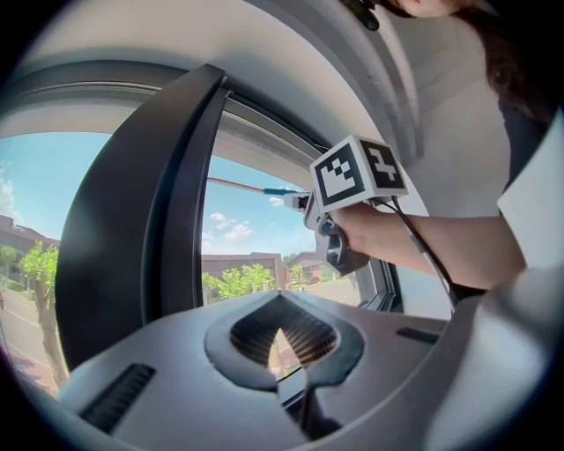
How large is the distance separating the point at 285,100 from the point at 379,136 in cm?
61.7

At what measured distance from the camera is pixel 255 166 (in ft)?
1.651

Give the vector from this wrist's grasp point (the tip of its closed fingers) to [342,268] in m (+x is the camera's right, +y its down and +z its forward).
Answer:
(0.081, 0.008, 0.058)

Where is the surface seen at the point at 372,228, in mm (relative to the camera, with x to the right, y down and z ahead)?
(110, 5, 136)

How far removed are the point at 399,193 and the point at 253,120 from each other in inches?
20.31

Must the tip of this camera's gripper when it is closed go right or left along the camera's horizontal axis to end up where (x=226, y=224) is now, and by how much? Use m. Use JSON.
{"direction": "left", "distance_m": 0.164}

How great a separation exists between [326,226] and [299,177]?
53.8 cm

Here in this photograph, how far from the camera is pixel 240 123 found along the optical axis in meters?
0.417

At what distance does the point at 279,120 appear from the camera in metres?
0.390

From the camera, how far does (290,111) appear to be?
0.468 metres

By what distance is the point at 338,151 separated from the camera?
0.120 meters

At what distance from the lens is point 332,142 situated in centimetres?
64.8

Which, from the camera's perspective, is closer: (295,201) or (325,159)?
(325,159)

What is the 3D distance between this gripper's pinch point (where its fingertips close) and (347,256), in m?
0.109

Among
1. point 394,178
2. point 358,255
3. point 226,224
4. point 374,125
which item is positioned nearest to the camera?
point 394,178

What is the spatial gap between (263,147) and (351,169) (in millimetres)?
515

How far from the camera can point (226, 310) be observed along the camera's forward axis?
70 mm

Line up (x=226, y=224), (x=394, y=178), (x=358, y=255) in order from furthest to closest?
(x=226, y=224), (x=358, y=255), (x=394, y=178)

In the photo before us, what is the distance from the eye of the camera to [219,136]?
1.368ft

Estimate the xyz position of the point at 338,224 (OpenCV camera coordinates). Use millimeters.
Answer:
(80, 0, 164)

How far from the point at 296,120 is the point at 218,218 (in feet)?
1.508

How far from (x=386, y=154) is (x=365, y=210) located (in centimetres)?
6.8

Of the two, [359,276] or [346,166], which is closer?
[346,166]

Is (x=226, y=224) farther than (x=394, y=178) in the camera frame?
Yes

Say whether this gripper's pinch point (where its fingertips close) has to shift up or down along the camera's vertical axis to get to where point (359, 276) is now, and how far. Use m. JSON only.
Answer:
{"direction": "down", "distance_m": 0.241}

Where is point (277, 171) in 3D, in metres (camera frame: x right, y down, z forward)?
(-0.004, -0.237, 0.567)

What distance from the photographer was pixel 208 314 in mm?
64
